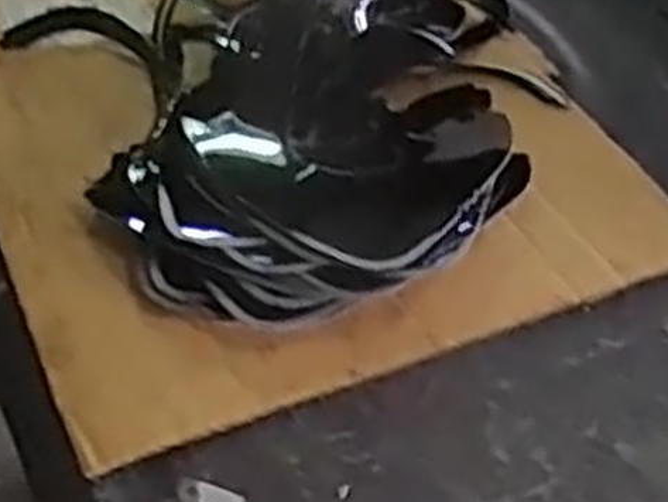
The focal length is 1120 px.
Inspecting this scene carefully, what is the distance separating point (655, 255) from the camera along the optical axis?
665 millimetres

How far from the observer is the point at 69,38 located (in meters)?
0.850

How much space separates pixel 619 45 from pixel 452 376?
37.8 centimetres

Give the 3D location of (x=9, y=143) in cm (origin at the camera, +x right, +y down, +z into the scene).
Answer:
(-21.5, -7.1, 75.2)

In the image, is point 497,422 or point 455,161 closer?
point 497,422

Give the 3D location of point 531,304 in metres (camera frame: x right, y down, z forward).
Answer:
(0.113, 0.031, 0.634)

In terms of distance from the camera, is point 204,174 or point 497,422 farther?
point 204,174

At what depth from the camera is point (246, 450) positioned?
56.3cm

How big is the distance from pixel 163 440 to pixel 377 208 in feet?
0.604

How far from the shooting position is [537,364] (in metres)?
0.605

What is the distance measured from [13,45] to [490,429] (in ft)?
1.606

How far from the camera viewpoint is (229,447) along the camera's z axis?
22.23 inches

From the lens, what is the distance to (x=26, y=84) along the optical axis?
81.4cm

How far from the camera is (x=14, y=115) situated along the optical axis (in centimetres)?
78.4

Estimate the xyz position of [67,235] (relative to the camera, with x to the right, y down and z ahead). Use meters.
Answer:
(-0.157, -0.009, 0.670)

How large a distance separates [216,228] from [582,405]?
218mm

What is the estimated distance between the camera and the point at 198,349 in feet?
1.955

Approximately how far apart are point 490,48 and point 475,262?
0.255m

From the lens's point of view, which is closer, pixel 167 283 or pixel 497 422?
pixel 497 422

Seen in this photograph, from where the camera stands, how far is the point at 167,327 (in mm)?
611

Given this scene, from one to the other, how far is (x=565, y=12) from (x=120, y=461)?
53.7cm
